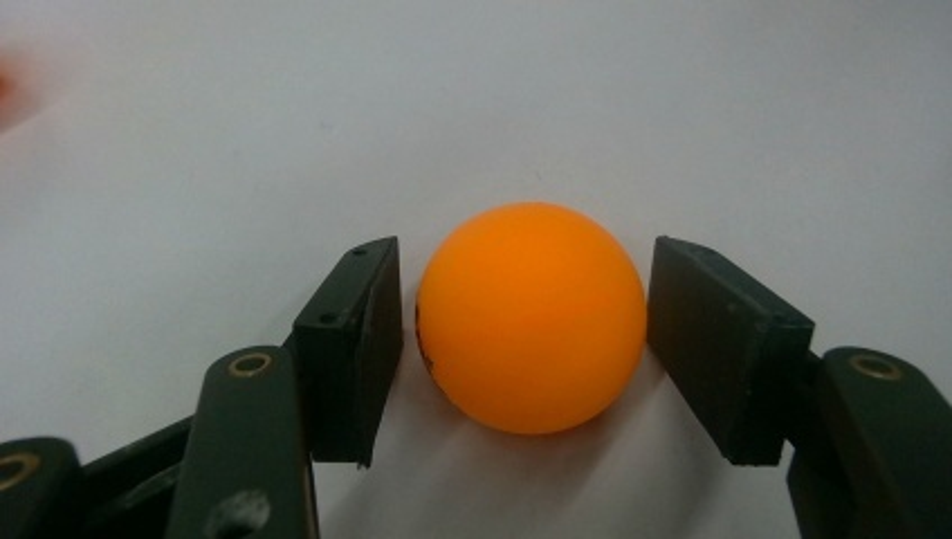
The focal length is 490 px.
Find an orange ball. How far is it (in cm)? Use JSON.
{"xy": [533, 313], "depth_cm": 6.5}
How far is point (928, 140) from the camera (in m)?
0.134
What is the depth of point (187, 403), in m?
0.101
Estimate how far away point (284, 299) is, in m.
0.112
